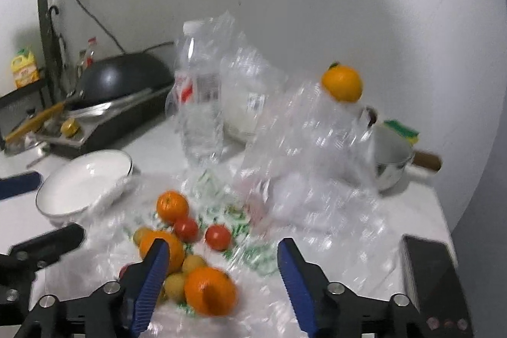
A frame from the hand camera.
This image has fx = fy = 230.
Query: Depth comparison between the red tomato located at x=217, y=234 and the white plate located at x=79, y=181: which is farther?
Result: The white plate is the farther one.
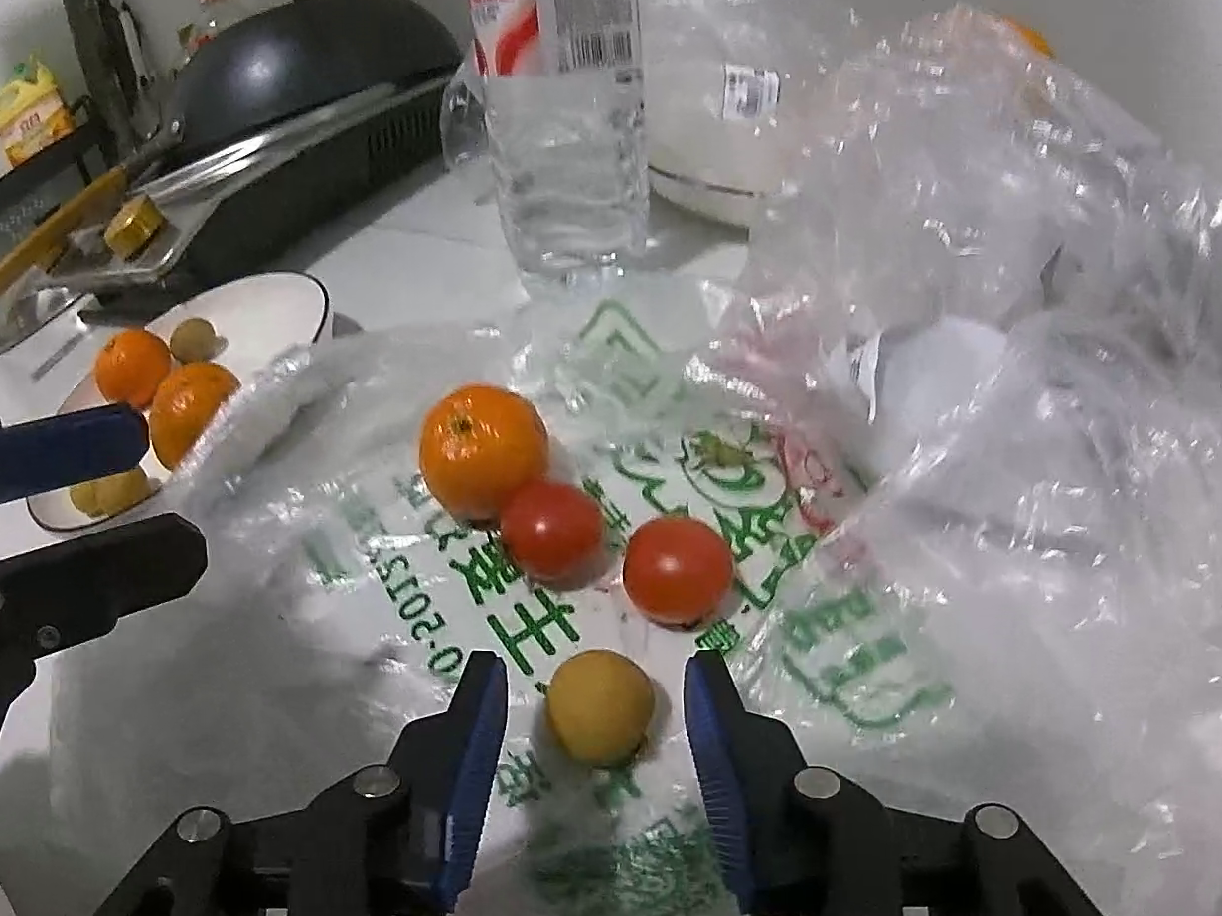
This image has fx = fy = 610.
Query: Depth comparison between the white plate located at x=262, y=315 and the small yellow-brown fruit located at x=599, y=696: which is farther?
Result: The white plate is the farther one.
